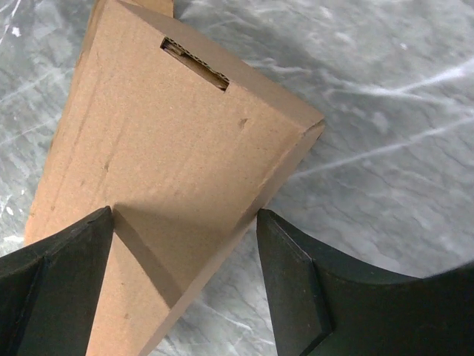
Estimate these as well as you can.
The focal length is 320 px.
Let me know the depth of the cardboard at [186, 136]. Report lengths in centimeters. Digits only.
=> 11.9
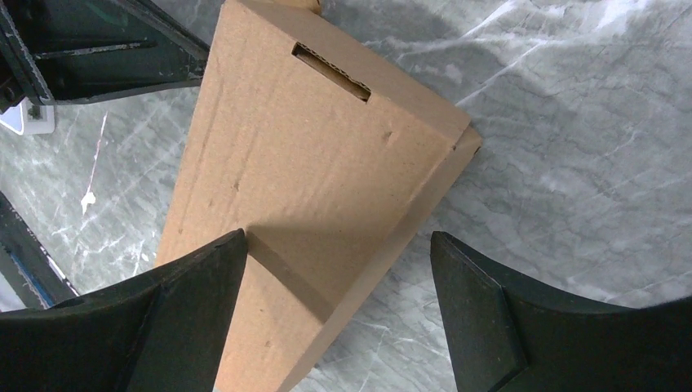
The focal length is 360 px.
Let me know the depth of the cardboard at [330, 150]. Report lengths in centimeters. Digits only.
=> 12.0
